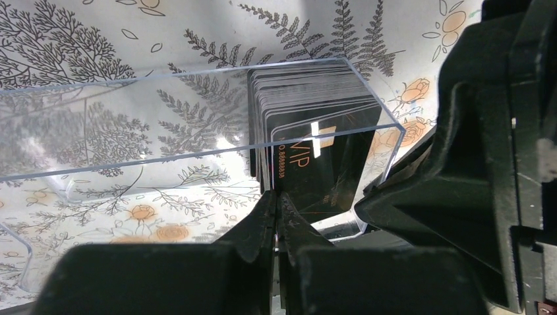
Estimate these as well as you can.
In camera coordinates, the point at (120, 162) has a depth of 18.3 centimetres.
Ranking the point at (316, 84) and the point at (80, 177) by depth, the farther comes out as the point at (80, 177).
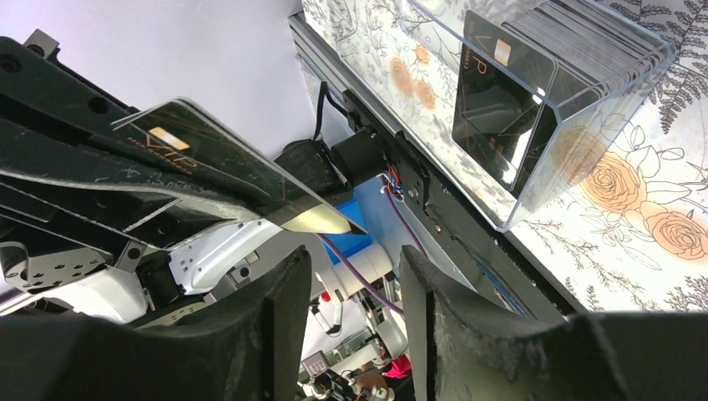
In camera coordinates, the point at (267, 108) has a depth of 72.8 centimetres.
Ranking the point at (670, 128) and the point at (268, 92) by depth, the farther comes out as the point at (268, 92).
